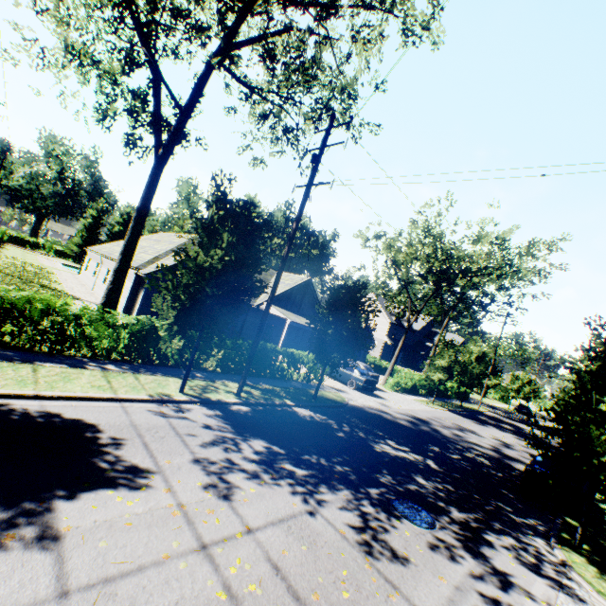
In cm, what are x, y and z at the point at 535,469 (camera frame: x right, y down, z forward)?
(902, 645, 1176)

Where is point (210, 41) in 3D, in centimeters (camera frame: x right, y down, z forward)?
(-448, -1270, 1470)

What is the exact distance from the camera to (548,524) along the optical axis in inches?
393

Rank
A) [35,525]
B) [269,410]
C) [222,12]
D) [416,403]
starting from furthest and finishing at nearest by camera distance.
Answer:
1. [416,403]
2. [222,12]
3. [269,410]
4. [35,525]

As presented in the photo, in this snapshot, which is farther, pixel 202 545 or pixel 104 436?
pixel 104 436

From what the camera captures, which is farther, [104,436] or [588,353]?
[588,353]

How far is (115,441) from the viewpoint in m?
6.61

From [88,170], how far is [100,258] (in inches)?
2181

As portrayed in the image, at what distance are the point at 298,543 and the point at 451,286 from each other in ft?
80.5

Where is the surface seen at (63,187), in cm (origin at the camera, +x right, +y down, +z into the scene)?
(-5316, -2558, 6738)

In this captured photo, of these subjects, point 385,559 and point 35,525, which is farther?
point 385,559

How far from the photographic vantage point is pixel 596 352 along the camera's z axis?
9391 millimetres

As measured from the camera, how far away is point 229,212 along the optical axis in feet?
34.0

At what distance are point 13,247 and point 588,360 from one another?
62.5 metres

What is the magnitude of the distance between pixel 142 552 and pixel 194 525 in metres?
0.93

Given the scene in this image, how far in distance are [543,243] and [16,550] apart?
41.3 m

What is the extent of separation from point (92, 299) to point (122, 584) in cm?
2399

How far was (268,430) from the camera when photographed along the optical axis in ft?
32.6

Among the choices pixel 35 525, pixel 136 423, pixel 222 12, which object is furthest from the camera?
pixel 222 12

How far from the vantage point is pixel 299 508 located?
641cm

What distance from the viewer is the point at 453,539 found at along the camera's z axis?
7176 mm

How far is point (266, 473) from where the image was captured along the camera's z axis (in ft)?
24.0

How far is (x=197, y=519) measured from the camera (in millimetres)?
5207
